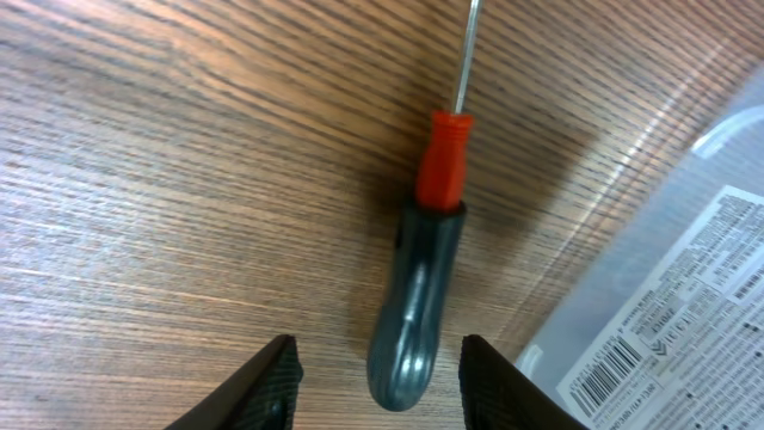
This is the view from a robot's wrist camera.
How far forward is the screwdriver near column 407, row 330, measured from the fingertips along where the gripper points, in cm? 1.7 centimeters.
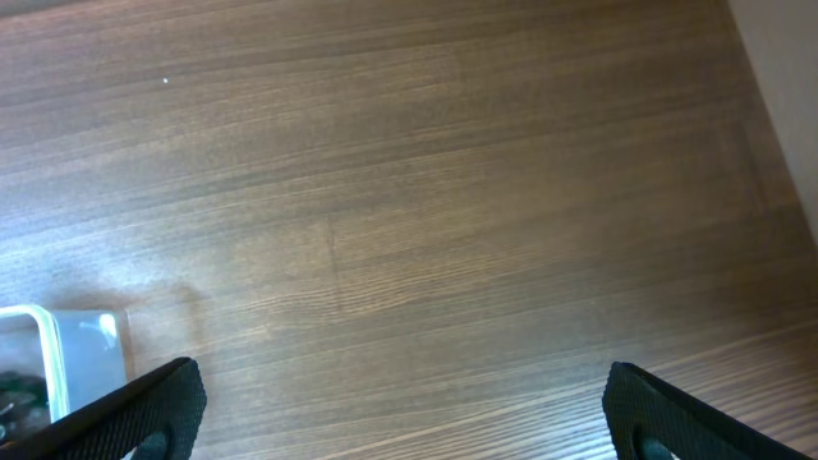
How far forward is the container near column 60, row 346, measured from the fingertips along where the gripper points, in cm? 16.5 centimeters.
